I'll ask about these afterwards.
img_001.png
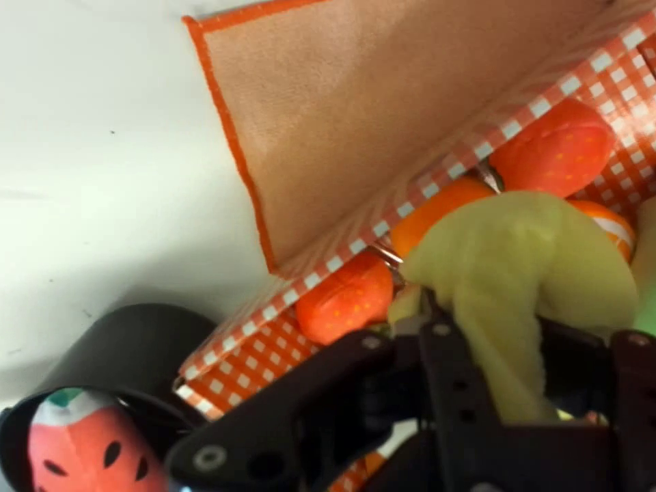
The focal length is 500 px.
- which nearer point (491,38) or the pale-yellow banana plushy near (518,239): The pale-yellow banana plushy near (518,239).
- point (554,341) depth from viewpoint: 12.2 cm.
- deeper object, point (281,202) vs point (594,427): Point (281,202).
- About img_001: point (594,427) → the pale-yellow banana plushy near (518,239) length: 6.5 cm.
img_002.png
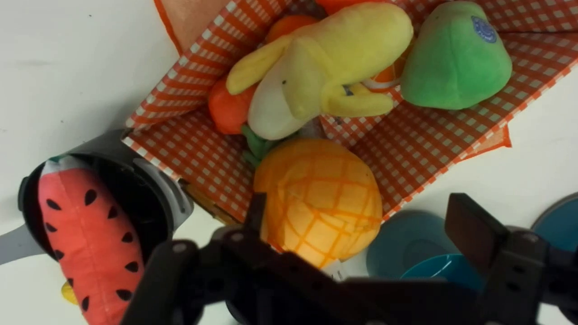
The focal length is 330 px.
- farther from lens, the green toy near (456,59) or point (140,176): Point (140,176).
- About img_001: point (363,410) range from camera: 12.2 cm.
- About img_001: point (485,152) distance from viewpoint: 16.0 cm.
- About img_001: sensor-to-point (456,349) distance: 11.3 cm.
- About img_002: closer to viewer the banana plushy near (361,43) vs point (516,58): The banana plushy near (361,43).
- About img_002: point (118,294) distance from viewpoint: 23.5 cm.
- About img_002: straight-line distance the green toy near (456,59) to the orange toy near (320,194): 12.0 cm.
